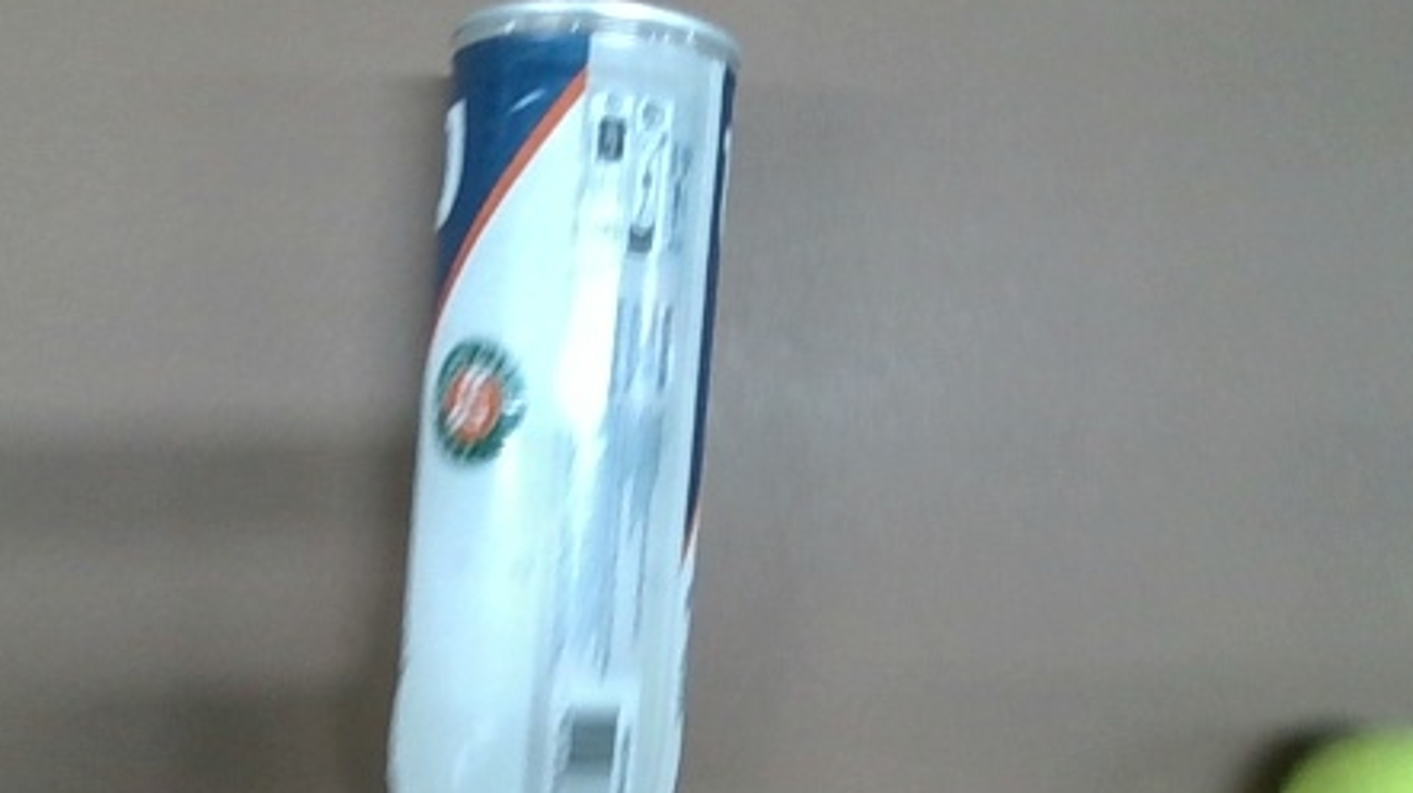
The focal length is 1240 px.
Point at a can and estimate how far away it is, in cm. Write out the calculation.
Location: (580, 222)
Endpoints: (419, 431), (702, 454)
Span in pixels = √((702 - 419)² + (454 - 431)²) = 284 px
Physical span ≈ 7.0 cm
Distance = focal length × physical span / span in pixels = 1240 × 7.0 / 284 = 30.6 cm
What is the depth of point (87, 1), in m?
0.347
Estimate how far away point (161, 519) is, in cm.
35.5
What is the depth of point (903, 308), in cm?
36.1
